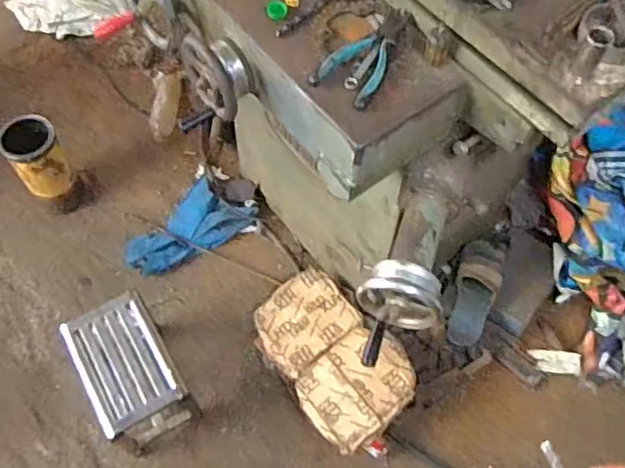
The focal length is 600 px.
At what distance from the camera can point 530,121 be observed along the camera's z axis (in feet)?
2.798

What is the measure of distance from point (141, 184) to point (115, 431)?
2.636 ft

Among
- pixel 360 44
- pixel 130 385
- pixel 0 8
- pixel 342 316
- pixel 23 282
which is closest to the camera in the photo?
pixel 360 44

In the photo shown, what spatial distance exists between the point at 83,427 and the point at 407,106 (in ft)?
3.693

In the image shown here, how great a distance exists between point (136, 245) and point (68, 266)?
0.633 ft

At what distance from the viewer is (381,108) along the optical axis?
2.791ft

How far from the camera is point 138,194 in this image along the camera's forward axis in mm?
1773

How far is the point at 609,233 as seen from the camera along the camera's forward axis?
1.269 m

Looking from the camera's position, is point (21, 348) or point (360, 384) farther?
point (21, 348)

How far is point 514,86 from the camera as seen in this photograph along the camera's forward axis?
33.21 inches

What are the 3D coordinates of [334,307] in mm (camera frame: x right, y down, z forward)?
(53, 181, 1468)

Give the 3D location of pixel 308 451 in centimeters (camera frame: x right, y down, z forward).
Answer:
(-0.8, 51.9, 142.5)

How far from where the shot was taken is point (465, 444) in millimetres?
1457

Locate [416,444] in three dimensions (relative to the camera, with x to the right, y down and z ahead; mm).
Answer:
(253, 514, 1459)

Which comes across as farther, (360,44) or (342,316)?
(342,316)

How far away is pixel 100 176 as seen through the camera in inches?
72.79

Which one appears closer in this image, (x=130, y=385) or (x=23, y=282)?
(x=130, y=385)

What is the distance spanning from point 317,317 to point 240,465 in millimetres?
397

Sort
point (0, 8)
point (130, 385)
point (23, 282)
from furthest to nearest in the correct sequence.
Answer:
point (0, 8)
point (23, 282)
point (130, 385)

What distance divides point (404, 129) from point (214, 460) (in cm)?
97.0

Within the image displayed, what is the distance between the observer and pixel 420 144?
961mm

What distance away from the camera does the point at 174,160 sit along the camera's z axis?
183.4cm

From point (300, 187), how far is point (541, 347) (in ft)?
2.518
